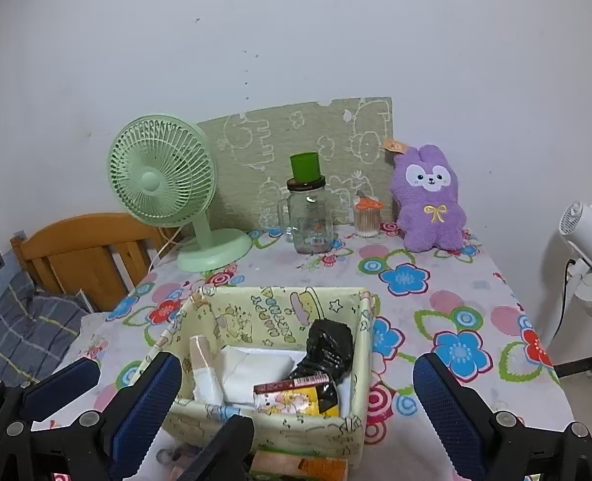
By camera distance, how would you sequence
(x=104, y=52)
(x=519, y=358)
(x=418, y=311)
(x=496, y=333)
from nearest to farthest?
1. (x=519, y=358)
2. (x=496, y=333)
3. (x=418, y=311)
4. (x=104, y=52)

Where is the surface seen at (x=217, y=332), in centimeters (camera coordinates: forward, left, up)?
(34.7, 9.7, -11.1)

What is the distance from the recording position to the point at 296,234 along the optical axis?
0.566 meters

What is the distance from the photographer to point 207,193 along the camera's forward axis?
1.665 feet

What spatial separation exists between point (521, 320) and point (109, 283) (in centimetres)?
111.3

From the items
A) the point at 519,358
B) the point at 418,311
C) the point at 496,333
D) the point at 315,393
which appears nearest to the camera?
the point at 315,393

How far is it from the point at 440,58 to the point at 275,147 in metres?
0.419

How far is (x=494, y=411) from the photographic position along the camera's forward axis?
21.7 centimetres

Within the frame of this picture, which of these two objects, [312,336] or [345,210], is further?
[345,210]

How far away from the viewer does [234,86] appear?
23.30 inches

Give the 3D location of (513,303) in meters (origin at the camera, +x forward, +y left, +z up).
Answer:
(0.354, -0.326, -0.085)

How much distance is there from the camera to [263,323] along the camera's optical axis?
1.073 feet

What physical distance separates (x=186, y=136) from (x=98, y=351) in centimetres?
38.2

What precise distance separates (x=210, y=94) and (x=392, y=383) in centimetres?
65.8

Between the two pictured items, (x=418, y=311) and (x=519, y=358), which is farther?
(x=418, y=311)

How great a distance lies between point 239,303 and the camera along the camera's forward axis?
0.324 metres

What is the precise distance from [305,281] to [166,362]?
0.408 metres

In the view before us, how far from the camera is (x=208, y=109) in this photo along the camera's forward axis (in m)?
0.624

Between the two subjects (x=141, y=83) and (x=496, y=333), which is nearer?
(x=496, y=333)

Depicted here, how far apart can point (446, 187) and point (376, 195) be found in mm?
174

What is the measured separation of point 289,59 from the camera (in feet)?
1.805

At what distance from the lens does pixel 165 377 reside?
0.091 metres

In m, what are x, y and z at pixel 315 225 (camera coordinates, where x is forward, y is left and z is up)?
(0.549, -0.036, 0.028)
